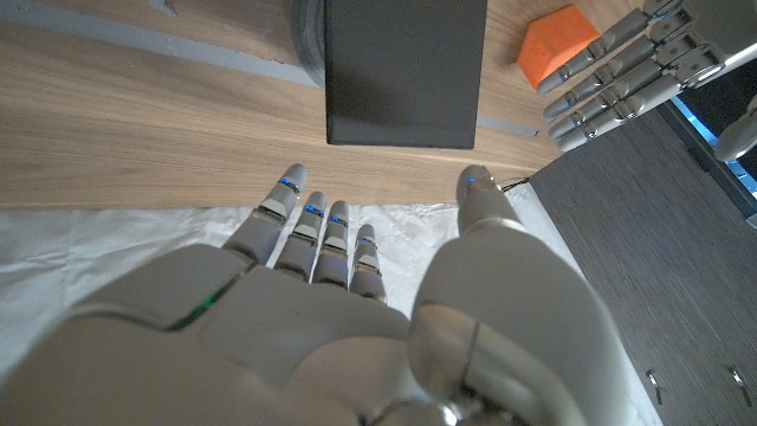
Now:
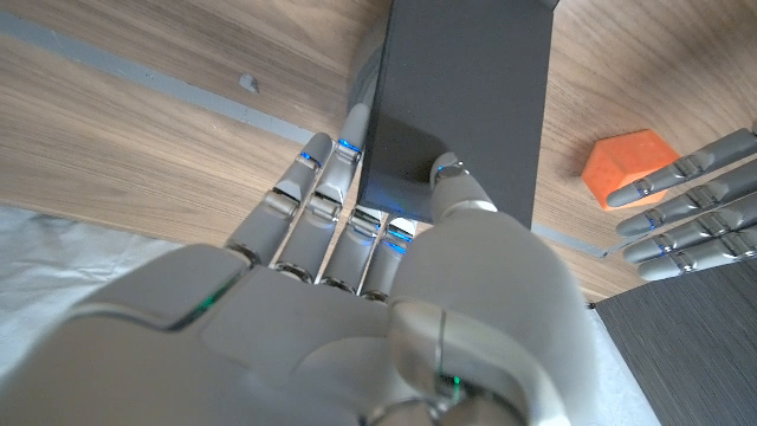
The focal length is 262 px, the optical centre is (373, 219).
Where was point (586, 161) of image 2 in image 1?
[520, 46]
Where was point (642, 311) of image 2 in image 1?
[564, 176]
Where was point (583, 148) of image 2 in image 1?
[518, 32]
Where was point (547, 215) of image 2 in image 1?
[489, 106]
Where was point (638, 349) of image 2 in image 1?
[559, 207]
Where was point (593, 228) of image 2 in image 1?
[527, 111]
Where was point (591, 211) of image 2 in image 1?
[525, 94]
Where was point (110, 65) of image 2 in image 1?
out of view
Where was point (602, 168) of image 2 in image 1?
[534, 51]
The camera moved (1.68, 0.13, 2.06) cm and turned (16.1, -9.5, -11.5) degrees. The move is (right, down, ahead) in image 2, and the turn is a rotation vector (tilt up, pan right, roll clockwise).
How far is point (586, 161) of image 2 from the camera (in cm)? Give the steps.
Same point in image 1: (520, 46)
Lens distortion: small, but non-square pixels can throw off triangulation
Depth by eye ≈ 31.8 cm
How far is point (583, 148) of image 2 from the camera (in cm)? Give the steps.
Same point in image 1: (518, 32)
Lens distortion: small, but non-square pixels can throw off triangulation
Depth by eye ≈ 30.4 cm
